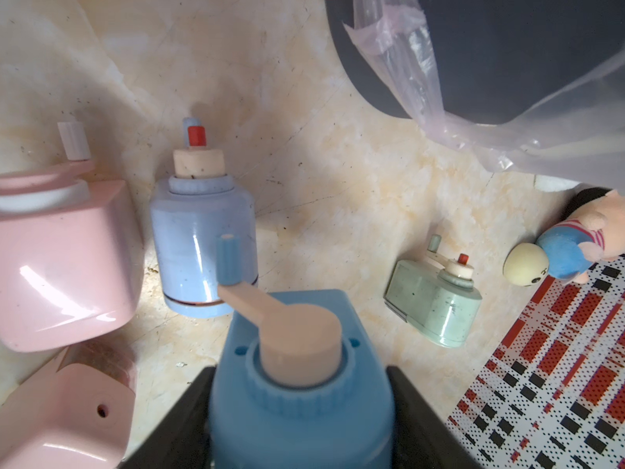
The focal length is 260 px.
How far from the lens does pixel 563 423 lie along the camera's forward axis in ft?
1.73

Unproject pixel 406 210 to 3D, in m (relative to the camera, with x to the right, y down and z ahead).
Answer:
(0.111, -0.026, 0.318)

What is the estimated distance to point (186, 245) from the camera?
12.6 cm

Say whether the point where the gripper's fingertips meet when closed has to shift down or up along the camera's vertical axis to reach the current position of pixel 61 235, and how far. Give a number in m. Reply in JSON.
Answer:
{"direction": "up", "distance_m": 0.049}

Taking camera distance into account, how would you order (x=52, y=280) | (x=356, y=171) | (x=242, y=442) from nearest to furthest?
1. (x=242, y=442)
2. (x=52, y=280)
3. (x=356, y=171)

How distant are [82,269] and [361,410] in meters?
0.13

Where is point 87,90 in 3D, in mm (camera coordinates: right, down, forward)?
(-138, -82, 153)

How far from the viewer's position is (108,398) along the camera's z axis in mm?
173

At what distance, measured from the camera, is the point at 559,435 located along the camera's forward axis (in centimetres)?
52.1

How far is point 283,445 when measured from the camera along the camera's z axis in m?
0.06

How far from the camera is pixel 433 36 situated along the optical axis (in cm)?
13.7

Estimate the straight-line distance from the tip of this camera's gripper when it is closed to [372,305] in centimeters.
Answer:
26.4

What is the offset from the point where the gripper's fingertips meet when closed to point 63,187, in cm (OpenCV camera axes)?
(-10.7, -6.9, 1.6)

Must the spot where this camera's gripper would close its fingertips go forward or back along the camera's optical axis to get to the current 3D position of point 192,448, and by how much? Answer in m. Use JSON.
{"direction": "back", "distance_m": 0.021}

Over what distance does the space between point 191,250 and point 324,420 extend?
9.4cm

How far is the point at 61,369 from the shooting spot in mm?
169

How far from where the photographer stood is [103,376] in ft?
0.59

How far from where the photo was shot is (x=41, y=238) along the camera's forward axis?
0.345ft

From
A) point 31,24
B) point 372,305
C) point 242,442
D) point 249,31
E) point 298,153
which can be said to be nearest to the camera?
point 242,442

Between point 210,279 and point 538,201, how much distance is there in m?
0.54

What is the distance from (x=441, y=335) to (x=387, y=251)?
0.10 m

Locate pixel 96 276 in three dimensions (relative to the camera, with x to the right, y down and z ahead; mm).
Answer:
(-103, 18, 120)

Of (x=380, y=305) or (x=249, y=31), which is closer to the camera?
(x=249, y=31)

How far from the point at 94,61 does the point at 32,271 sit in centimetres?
12.1

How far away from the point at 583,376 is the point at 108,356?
2.551ft

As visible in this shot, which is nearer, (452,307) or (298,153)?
(298,153)

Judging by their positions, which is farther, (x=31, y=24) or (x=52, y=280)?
(x=31, y=24)
